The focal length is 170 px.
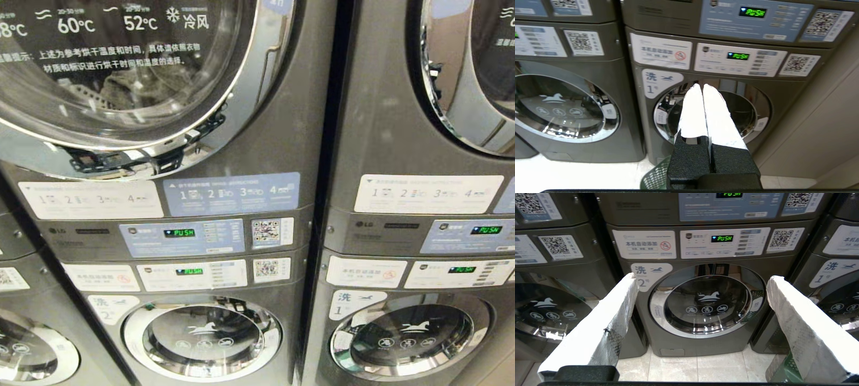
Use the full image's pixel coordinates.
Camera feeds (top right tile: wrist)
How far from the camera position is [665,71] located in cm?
60.5

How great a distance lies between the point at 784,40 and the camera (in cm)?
51.0

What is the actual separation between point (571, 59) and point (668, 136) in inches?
21.22

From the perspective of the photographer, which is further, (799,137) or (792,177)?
(792,177)

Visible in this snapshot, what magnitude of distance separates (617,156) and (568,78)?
25.20 inches

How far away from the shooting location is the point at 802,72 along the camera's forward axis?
23.83 inches

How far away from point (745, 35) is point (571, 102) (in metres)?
0.750

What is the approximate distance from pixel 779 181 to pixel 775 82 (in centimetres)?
90.3

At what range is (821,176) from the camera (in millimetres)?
1177

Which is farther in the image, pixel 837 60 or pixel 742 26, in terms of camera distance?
pixel 837 60

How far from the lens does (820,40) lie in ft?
1.689

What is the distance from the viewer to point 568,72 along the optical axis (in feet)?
2.095

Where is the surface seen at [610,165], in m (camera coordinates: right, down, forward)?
(-0.521, 0.469, 1.176)

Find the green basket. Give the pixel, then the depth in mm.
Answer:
(656, 175), 946 mm

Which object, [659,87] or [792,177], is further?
[792,177]

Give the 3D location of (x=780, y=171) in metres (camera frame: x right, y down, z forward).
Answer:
(0.615, 0.497, 1.158)

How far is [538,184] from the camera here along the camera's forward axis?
106.3 centimetres

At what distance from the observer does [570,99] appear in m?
0.753
